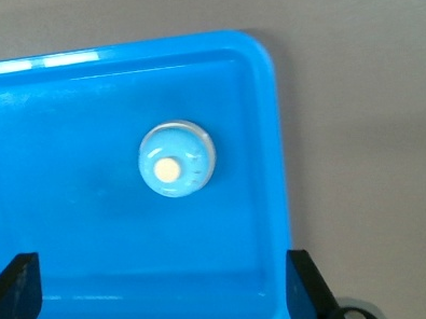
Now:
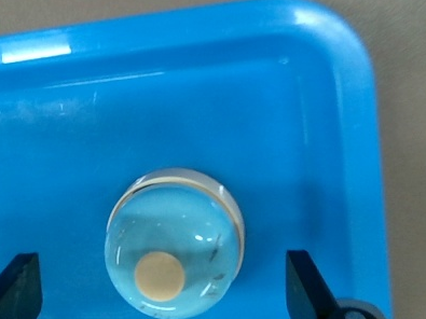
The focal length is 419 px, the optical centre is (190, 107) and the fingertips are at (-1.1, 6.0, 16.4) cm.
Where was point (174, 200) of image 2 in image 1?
[175, 134]
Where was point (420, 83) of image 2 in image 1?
[307, 73]
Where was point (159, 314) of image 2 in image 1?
[167, 194]
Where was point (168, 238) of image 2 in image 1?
[172, 151]
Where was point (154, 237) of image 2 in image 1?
[164, 151]
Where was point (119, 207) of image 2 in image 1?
[146, 138]
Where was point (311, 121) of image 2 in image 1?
[246, 95]
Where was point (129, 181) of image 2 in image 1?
[151, 126]
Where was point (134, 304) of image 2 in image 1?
[153, 187]
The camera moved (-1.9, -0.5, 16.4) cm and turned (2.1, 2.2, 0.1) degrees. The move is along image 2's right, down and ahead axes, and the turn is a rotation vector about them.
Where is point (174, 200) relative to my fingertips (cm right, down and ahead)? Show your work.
In image 1: (175, 134)
Lens distortion: small
Corrected for the turn = (175, 134) rotated by (-2.1, -2.2, -0.1) degrees = (159, 150)
Shift in y = 150 - 200 = -50 px
Pixels from centre = 150 - 107 = 43 px
Depth = (focal length × move down - pixels from centre × move ahead) / shift = (419 × (-0.5) - 43 × 16.4) / (-50) = (-209.5 - 705.2) / (-50) = -914.7 / (-50) = 18.3 cm
Right of the camera = (x - centre x) × depth / focal length = (174 - 190) × 18.3 / 419 = -0.7 cm
Down from the camera = (y - centre y) × depth / focal length = (200 - 107) × 18.3 / 419 = 4.1 cm
Offset = (right, down, depth) - fingertips = (-0.7, 4.1, 18.3) - (-1.1, 6.0, 16.4) = (0.4, -1.9, 1.9) cm
If I closed now, would that point be between the fingertips? no
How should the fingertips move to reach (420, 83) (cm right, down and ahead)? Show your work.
In image 1: (307, 73)
Lens distortion: small
Corrected for the turn = (307, 73) rotated by (-2.1, -2.2, -0.1) degrees = (290, 88)
Shift in x = 290 - 420 = -130 px
Pixels from centre = 290 - 190 = 100 px
Depth = (focal length × move right - pixels from centre × move ahead) / shift = (419 × (-1.9) - 100 × 16.4) / (-130) = (-796.1 - 1640) / (-130) = -2436.1 / (-130) = 18.7 cm
Right of the camera = (x - centre x) × depth / focal length = (420 - 190) × 18.7 / 419 = 10.3 cm
Down from the camera = (y - centre y) × depth / focal length = (83 - 107) × 18.7 / 419 = -1.1 cm
Offset = (right, down, depth) - fingertips = (10.3, -1.1, 18.7) - (-1.1, 6.0, 16.4) = (11.4, -7.1, 2.3) cm
If I closed now, would that point be between the fingertips? no
